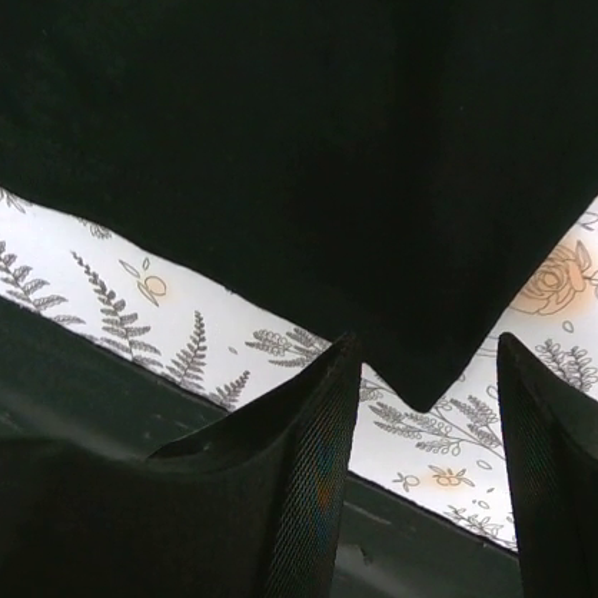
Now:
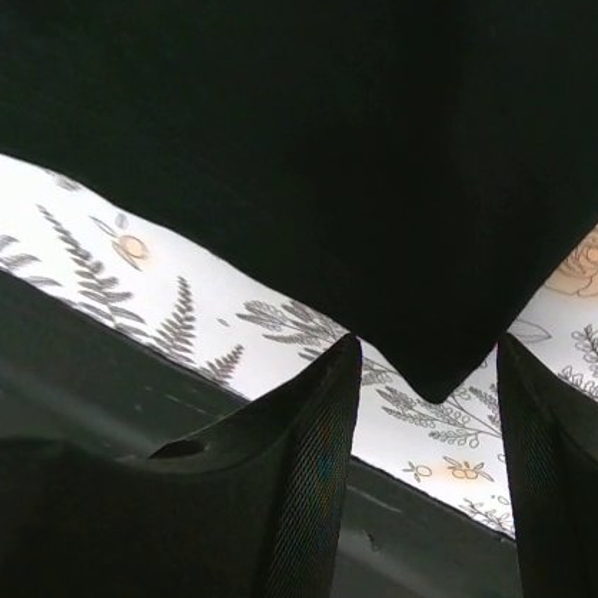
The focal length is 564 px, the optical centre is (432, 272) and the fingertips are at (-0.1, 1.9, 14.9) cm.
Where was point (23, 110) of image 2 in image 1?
[71, 172]
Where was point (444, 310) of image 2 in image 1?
[427, 330]
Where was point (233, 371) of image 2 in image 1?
[240, 395]
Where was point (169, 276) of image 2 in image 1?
[186, 311]
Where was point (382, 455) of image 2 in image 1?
[374, 468]
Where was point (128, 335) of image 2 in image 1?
[144, 366]
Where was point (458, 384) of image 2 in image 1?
[440, 395]
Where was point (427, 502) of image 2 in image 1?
[414, 512]
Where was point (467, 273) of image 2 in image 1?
[445, 298]
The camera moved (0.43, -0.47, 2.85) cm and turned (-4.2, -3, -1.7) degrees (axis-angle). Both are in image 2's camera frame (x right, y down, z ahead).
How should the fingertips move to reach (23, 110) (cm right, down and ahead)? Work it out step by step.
Match in image 1: (71, 172)
Lens distortion: small
Corrected for the turn = (71, 172) rotated by (4.2, 3, 1.7) degrees = (110, 122)
Parallax in x = 110 - 23 = 87 px
Pixels from centre = 110 - 432 = -322 px
Depth = (focal length × move right - pixels from centre × move ahead) / parallax = (564 × 0.43 - (-322) × 2.85) / 87 = (242.52 - (-917.7)) / 87 = 1160.22 / 87 = 13.3 cm
Right of the camera ≈ -9.8 cm
Down from the camera ≈ -3.9 cm
From the fingertips = (right, down, depth) - fingertips = (-9.8, -3.9, 13.3) - (-0.1, 1.9, 14.9) = (-9.7, -5.8, -1.6) cm
Is that point where the fingertips would close? no
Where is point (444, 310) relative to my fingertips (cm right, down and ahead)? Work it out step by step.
Match in image 1: (427, 330)
Lens distortion: small
Corrected for the turn = (427, 330) rotated by (4.2, 3, 1.7) degrees = (455, 289)
Parallax in y = 289 - 310 = -21 px
Pixels from centre = 289 - 272 = 17 px
Depth = (focal length × move down - pixels from centre × move ahead) / parallax = (564 × (-0.47) - 17 × 2.85) / (-21) = (-265.08 - 48.45) / (-21) = -313.53 / (-21) = 14.9 cm
Right of the camera = (x - centre x) × depth / focal length = (444 - 432) × 14.9 / 564 = 0.3 cm
Down from the camera = (y - centre y) × depth / focal length = (310 - 272) × 14.9 / 564 = 1.0 cm
From the fingertips = (right, down, depth) - fingertips = (0.3, 1.0, 14.9) - (-0.1, 1.9, 14.9) = (0.4, -0.9, 0.0) cm
Is that point where the fingertips would close? maybe
